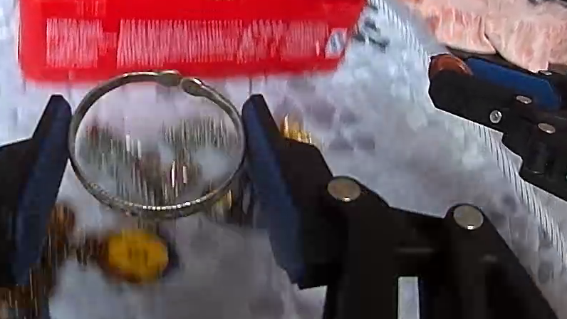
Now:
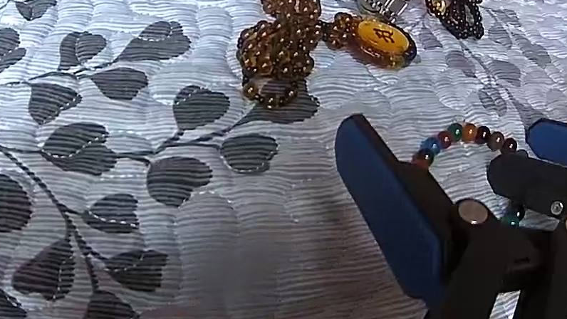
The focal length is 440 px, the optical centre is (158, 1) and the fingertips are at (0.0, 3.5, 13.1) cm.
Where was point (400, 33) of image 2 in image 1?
[161, 247]
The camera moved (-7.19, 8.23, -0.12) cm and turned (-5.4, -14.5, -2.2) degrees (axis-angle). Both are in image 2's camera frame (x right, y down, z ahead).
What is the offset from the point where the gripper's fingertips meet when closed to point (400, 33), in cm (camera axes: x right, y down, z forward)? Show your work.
Match in image 1: (161, 247)
Lens distortion: too large to triangulate
Estimated depth ≈ 18.6 cm
Right of the camera ≈ 11.5 cm
Down from the camera ≈ 1.5 cm
Offset = (right, down, depth) - fingertips = (11.5, 1.5, 18.6) - (0.0, 3.5, 13.1) = (11.5, -2.0, 5.5) cm
Between the fingers? no
